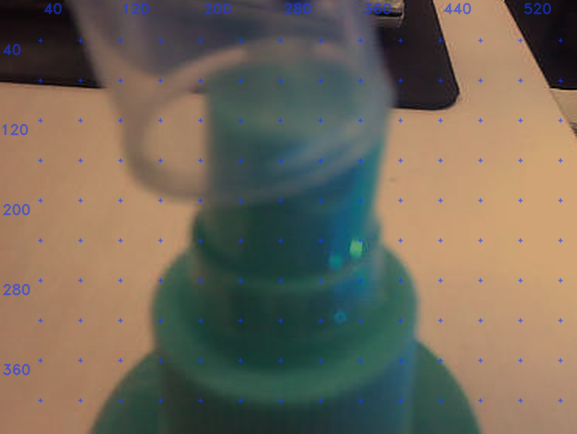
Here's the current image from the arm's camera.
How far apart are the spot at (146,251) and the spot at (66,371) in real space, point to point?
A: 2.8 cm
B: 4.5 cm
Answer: B
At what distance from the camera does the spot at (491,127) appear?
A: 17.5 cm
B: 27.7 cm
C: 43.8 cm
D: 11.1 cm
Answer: B
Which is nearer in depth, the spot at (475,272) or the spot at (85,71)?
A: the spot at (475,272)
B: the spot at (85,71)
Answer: A
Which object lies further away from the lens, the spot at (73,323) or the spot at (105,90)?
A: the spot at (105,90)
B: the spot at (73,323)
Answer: A
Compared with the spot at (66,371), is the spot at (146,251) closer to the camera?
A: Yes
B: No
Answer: B
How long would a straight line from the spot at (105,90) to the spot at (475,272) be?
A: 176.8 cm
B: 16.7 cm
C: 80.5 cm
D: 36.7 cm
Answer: B
